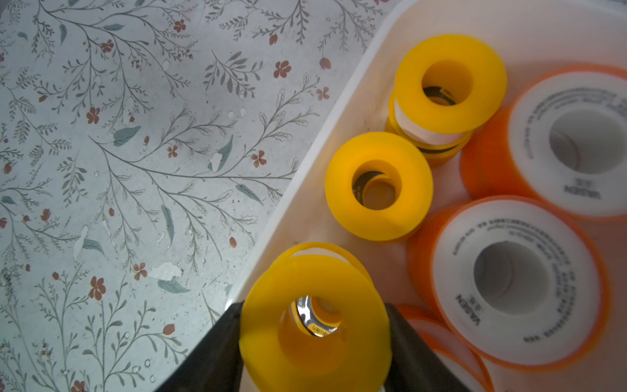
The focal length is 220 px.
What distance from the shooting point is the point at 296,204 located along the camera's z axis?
0.394 ft

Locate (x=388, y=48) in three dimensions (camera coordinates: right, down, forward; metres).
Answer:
(0.044, -0.075, 0.123)

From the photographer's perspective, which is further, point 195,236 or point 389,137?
point 195,236

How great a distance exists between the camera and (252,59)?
0.692 feet

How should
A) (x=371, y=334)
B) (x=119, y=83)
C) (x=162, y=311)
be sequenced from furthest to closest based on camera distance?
(x=119, y=83) > (x=162, y=311) > (x=371, y=334)

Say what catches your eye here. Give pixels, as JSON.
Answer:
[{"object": "plain yellow sealing tape spool", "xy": [315, 339]}]

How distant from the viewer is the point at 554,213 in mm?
102

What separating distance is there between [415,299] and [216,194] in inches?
6.97

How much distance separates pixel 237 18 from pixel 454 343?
0.30 m

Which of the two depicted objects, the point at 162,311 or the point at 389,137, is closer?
the point at 389,137

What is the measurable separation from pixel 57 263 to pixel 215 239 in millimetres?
167

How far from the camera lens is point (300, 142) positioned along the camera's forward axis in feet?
0.63

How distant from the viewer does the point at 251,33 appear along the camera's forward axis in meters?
0.21

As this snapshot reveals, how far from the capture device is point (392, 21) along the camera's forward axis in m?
0.12

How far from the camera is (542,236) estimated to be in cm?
10.3

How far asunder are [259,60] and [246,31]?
35 mm

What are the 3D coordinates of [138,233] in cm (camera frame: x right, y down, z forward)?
(-15.9, 3.6, 20.2)

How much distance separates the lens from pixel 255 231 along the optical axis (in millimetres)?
186
